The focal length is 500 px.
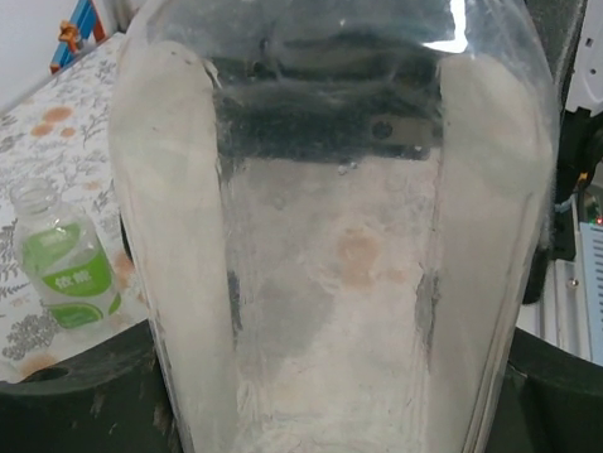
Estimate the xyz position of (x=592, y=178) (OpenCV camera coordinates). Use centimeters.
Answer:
(34.8, -5.7, 57.1)

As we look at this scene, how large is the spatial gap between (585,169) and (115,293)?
0.491 meters

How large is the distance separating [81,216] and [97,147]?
29.9 centimetres

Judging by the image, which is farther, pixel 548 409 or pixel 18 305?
pixel 18 305

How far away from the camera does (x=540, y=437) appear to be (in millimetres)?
65

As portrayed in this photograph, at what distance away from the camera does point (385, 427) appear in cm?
9.4

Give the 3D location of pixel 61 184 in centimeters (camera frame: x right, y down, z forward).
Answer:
(-29.7, -5.2, 62.2)

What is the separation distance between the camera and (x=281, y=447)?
0.322ft

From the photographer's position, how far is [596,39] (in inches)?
16.35

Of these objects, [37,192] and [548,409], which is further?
[37,192]

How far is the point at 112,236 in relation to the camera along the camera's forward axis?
0.560 m

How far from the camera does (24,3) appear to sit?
2.547 ft

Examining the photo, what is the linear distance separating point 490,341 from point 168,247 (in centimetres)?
5.6

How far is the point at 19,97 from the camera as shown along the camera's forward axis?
805 millimetres

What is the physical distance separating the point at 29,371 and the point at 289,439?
1.409 ft

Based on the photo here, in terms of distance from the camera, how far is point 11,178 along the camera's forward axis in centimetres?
63.2

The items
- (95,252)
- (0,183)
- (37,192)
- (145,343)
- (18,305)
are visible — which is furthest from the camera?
(0,183)

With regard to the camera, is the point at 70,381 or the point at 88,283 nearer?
the point at 70,381

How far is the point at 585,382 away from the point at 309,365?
0.149 ft

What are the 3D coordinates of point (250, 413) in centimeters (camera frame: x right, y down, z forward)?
(-1.0, 3.6, 9.5)

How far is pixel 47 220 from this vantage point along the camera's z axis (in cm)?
38.5

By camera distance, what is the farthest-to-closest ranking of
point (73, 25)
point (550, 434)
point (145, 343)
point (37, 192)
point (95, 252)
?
point (73, 25), point (95, 252), point (37, 192), point (145, 343), point (550, 434)

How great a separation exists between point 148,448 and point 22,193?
1.156ft
